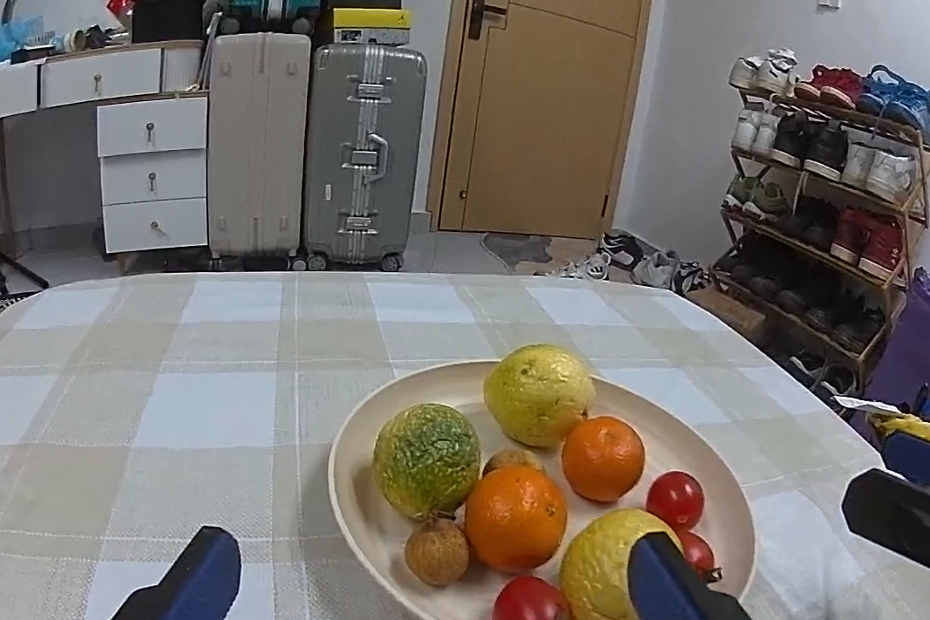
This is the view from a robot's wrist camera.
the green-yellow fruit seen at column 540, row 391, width about 1.9 inches
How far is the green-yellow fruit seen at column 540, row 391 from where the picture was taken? about 10.0 inches
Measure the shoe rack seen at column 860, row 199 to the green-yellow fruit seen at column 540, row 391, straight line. about 58.4 inches
